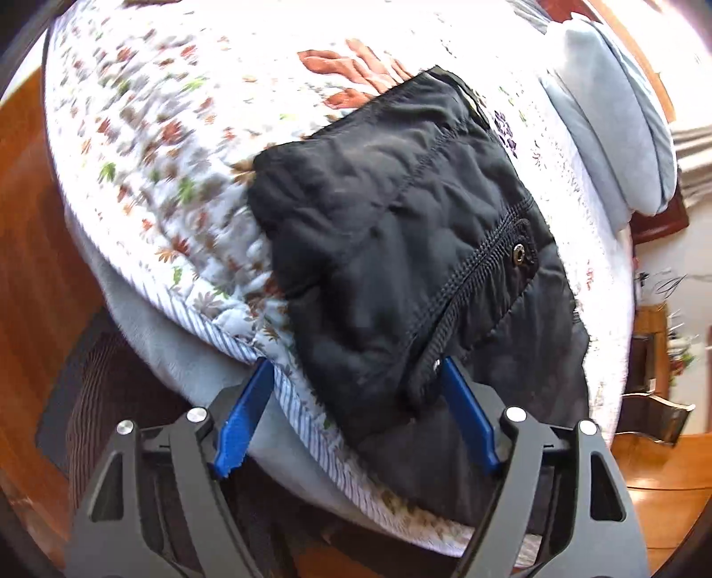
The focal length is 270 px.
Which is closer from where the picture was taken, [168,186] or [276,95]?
[168,186]

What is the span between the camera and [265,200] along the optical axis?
0.338 feet

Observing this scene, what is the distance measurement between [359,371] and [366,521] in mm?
123

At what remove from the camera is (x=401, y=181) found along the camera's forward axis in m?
0.116

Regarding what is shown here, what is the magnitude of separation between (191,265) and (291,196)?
53 mm

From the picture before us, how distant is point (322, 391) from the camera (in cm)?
11.0

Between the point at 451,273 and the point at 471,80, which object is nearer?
the point at 451,273

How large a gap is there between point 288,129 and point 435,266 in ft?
0.339

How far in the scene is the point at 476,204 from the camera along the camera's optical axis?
12.9 cm

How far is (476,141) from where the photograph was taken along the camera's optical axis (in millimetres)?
145

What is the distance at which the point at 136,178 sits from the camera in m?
0.089

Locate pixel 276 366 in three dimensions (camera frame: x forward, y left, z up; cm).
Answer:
(10.8, 3.4, -3.1)

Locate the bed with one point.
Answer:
(133, 133)

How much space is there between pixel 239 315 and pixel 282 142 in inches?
3.43

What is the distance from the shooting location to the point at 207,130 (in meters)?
0.101

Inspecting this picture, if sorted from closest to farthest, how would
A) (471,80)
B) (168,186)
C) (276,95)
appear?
(168,186)
(276,95)
(471,80)

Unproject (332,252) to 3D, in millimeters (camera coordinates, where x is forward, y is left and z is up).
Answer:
(102, 10, 15)

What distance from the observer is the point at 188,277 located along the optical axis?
101 mm
